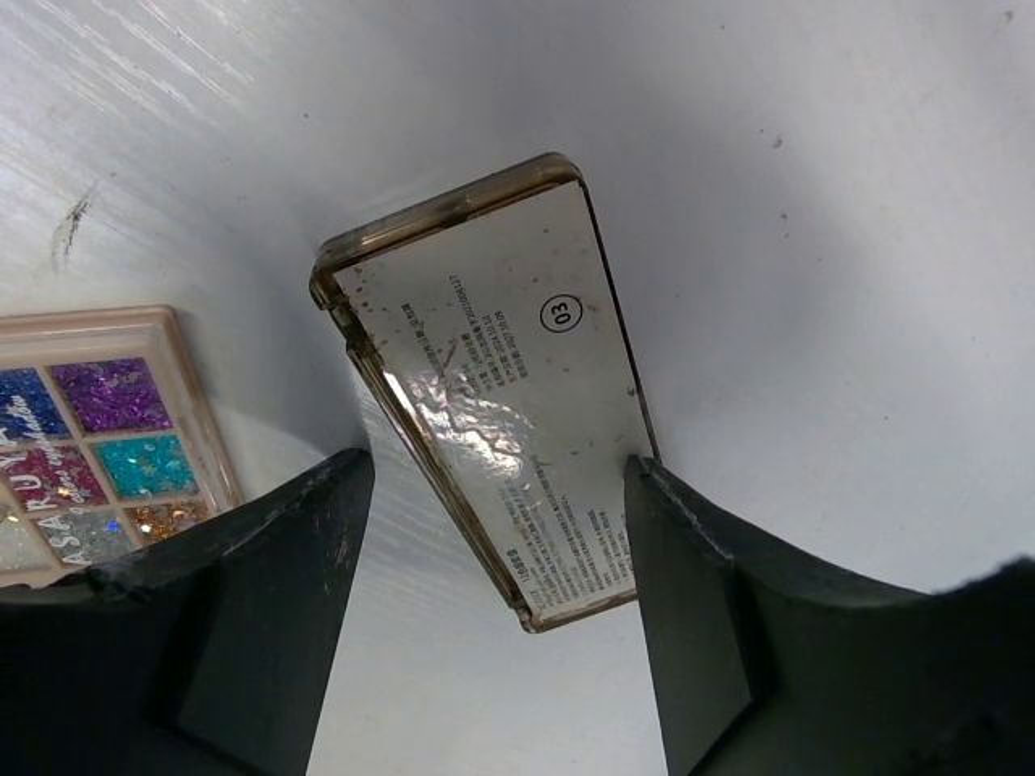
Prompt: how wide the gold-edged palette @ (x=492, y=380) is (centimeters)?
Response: approx. 5.2 cm

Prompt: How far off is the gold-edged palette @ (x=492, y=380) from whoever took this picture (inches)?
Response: approx. 5.1 in

